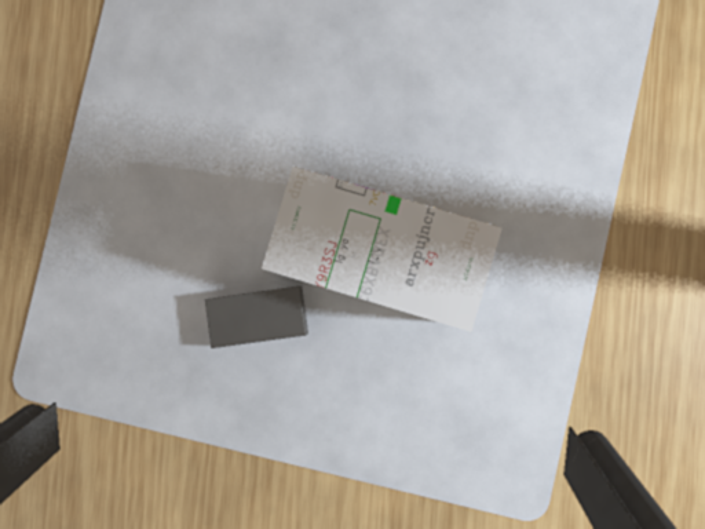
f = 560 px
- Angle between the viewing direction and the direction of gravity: 3 degrees
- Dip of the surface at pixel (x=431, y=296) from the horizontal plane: 0 degrees
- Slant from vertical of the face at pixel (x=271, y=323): 90 degrees
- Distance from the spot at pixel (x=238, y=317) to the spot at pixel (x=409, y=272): 5.7 inches
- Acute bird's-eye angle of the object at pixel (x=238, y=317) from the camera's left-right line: 8 degrees
